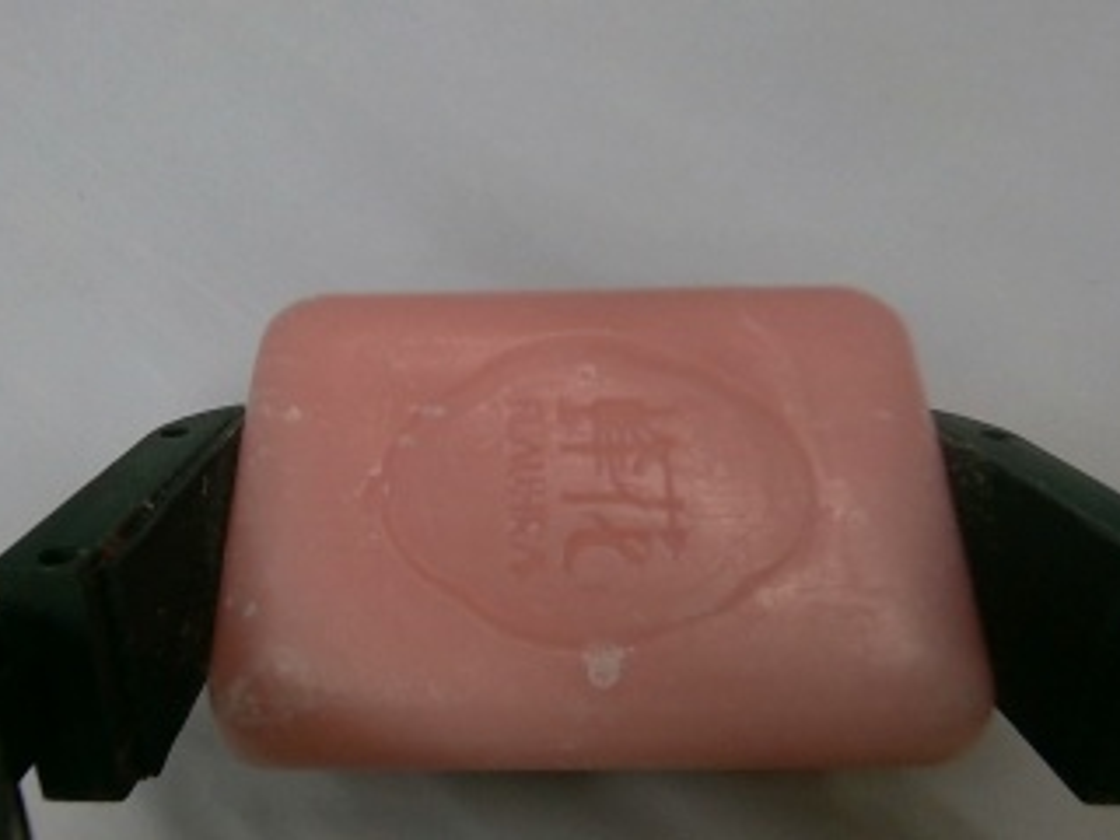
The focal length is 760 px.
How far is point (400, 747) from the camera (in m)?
0.07
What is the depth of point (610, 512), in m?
0.07
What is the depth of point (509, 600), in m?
0.07
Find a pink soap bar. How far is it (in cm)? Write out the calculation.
Pixel: (596, 547)
Endpoints: (234, 534), (955, 526)
Size in the image = √((955 − 234)² + (534 − 526)²) = 721 px
Real size ≈ 7.1 cm
Depth = focal length × real size ÷ size in the image = 760 × 7.1 ÷ 721 = 7.5 cm
